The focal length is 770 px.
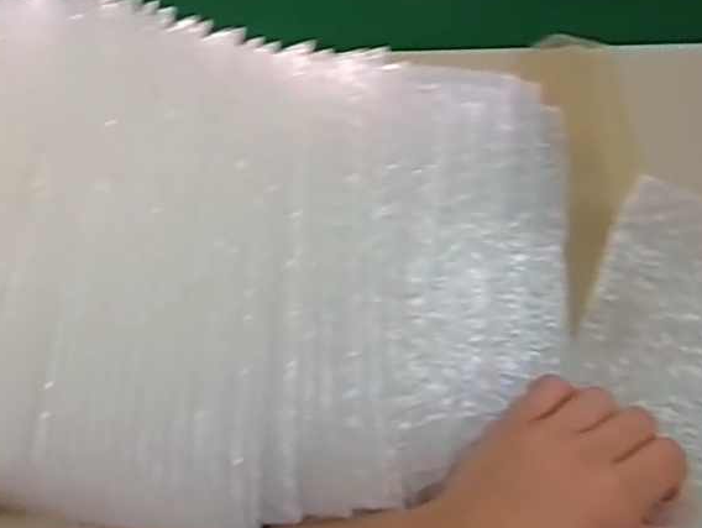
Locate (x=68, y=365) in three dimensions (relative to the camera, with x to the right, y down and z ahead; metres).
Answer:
(-0.111, 0.039, 0.300)

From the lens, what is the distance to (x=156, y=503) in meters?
0.293

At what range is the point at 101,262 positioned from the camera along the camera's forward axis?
0.315 meters

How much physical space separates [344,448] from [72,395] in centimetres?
11.4

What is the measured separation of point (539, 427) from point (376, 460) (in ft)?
0.254

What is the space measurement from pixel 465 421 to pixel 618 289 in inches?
4.04

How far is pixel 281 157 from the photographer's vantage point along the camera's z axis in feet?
1.142

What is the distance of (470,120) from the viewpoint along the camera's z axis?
0.386 m

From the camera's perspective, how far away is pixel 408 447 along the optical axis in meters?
0.356

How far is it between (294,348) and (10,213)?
0.132 m

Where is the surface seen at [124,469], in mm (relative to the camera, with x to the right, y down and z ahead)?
(-86, 77, 293)

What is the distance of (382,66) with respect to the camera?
1.269ft

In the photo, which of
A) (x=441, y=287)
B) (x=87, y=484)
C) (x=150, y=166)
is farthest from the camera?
(x=441, y=287)

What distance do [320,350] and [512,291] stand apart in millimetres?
117

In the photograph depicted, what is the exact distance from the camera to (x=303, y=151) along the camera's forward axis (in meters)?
0.352

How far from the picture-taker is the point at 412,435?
1.174ft

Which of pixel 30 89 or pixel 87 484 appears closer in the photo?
pixel 87 484

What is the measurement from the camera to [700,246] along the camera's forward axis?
0.400 m

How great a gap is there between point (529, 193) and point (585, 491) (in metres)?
0.153

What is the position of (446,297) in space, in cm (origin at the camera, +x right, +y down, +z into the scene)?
(4.5, 1.5, 36.9)

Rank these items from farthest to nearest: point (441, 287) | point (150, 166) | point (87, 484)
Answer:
point (441, 287)
point (150, 166)
point (87, 484)

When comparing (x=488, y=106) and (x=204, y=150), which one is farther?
(x=488, y=106)
